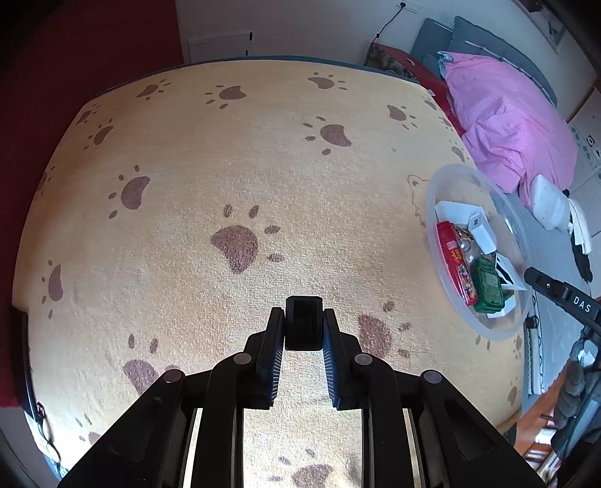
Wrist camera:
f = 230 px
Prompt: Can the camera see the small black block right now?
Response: Yes

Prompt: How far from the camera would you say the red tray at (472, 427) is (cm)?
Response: No red tray in view, so I can't say.

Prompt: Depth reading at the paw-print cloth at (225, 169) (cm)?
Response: 22.3 cm

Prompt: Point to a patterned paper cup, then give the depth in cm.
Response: This image doesn't seem to have a patterned paper cup in it.

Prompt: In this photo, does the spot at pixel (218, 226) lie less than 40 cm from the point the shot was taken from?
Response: Yes

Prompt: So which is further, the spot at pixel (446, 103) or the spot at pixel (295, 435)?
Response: The spot at pixel (446, 103)

